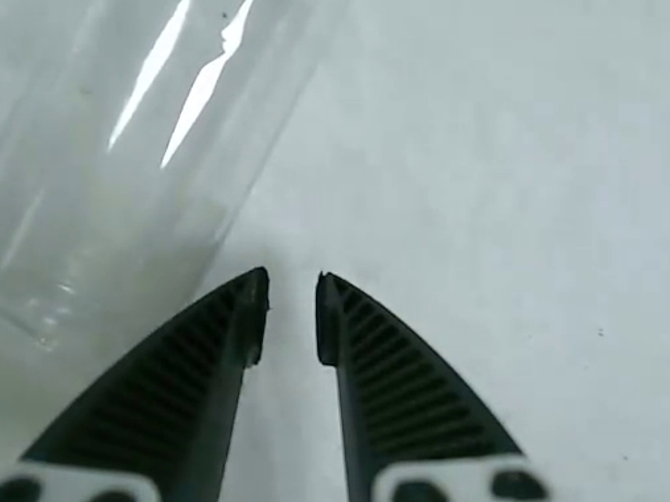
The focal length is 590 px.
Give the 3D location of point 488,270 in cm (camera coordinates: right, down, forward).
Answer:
(3.9, 0.5, 15.3)

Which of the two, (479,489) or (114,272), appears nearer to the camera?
(479,489)

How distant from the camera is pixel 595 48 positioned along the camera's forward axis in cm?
15.1

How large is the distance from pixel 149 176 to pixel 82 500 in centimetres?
7.9

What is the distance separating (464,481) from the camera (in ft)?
0.261

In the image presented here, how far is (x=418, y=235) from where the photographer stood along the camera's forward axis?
0.148 m

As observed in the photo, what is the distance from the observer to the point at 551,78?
15.0 centimetres

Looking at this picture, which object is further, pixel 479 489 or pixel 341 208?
pixel 341 208

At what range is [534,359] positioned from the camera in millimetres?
158

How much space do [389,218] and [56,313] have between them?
0.081 meters

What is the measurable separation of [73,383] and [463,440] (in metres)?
0.092

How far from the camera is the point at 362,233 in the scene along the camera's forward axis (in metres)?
0.146

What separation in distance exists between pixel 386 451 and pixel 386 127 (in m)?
0.081

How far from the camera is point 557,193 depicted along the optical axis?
0.154 m

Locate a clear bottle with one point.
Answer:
[144,111]

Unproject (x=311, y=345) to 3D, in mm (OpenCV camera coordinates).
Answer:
(-6, 23, 146)

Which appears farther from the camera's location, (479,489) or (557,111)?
(557,111)

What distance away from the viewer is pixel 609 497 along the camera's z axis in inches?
6.53
